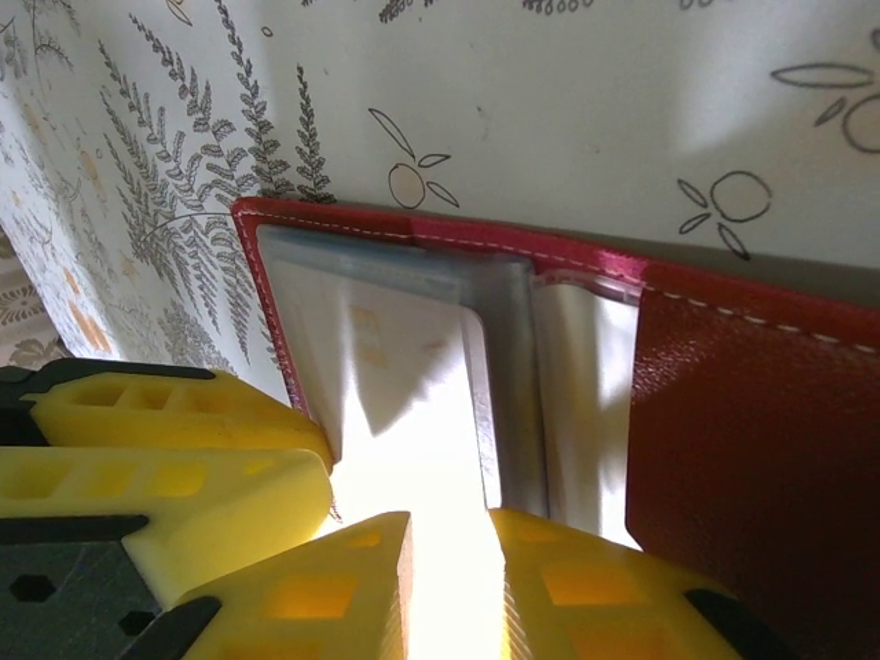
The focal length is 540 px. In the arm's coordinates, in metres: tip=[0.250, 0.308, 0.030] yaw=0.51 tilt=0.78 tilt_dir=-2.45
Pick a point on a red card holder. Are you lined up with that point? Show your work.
Red card holder: at (752, 487)
Spot straight below the gripper: (479, 507)
Error right in the image ≈ 0.037 m
Error up in the image ≈ 0.030 m
Image right, in the arm's axes = (cos(yaw), sin(yaw)) = (cos(0.51), sin(0.51)) = (0.873, 0.488)
Image up, in the arm's axes = (-sin(yaw), cos(yaw)) = (-0.488, 0.873)
Move = error right × image right + error up × image up = 0.037 × (0.873, 0.488) + 0.030 × (-0.488, 0.873) = (0.018, 0.044) m
Target = tip + move = (0.250, 0.308) + (0.018, 0.044) = (0.268, 0.352) m
Length of the move = √(0.018² + 0.044²) = 0.048 m
Lined up (within 0.02 m)? 0.048 ≥ 0.02, so no
